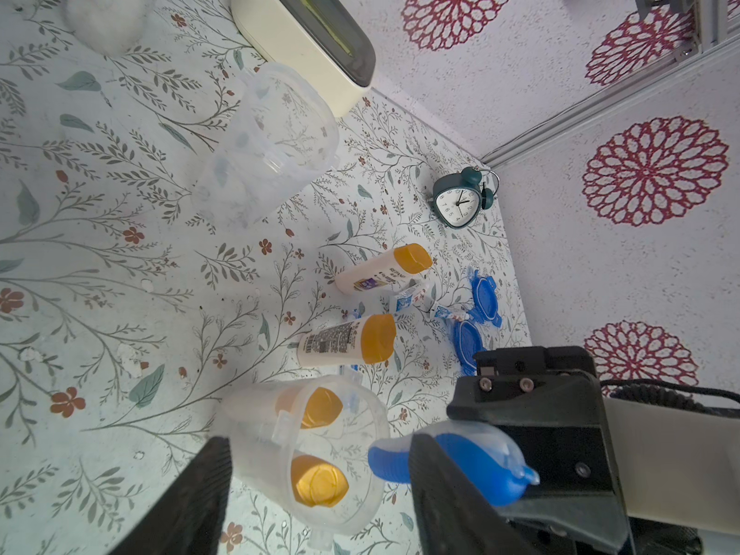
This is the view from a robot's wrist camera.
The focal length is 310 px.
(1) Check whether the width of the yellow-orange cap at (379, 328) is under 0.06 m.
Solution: yes
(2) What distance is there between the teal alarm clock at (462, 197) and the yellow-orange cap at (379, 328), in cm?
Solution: 41.3 cm
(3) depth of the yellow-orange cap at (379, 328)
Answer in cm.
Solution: 25.6 cm
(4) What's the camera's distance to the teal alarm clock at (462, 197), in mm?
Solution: 569 mm
